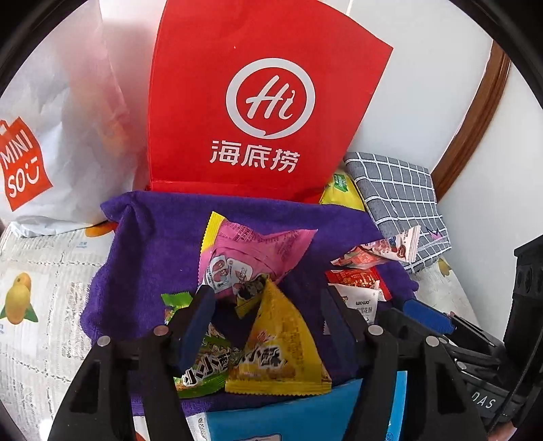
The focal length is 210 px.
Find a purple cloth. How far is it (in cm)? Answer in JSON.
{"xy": [153, 257], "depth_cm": 18.9}
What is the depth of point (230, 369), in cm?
12.3
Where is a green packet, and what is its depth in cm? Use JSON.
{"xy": [206, 377], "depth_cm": 11.1}
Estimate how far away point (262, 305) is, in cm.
14.0
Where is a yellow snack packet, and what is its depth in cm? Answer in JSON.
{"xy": [280, 362], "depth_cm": 11.5}
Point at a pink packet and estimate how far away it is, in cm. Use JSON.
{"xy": [234, 254], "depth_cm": 14.9}
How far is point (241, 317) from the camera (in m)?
0.15
